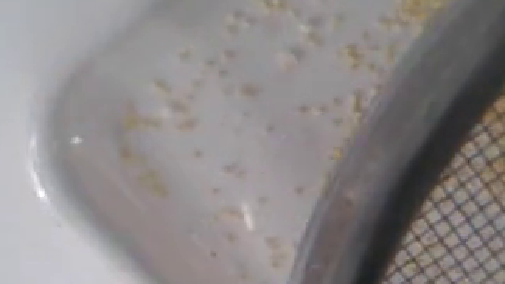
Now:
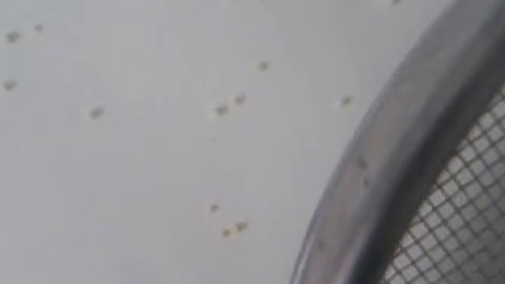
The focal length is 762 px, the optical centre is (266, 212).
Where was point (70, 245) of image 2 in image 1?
out of view
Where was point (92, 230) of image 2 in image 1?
out of view
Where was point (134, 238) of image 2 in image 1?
out of view
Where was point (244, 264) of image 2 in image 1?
out of view
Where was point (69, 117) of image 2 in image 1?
out of view
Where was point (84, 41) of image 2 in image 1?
out of view
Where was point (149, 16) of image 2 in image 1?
out of view
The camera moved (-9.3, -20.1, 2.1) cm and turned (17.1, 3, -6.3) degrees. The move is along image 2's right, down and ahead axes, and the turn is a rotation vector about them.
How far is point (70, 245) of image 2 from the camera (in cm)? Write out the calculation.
Match in image 1: out of view, so can't triangulate
Estimated depth ≈ 15.2 cm
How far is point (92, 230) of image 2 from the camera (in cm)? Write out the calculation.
Match in image 1: out of view, so can't triangulate
Estimated depth ≈ 15.2 cm
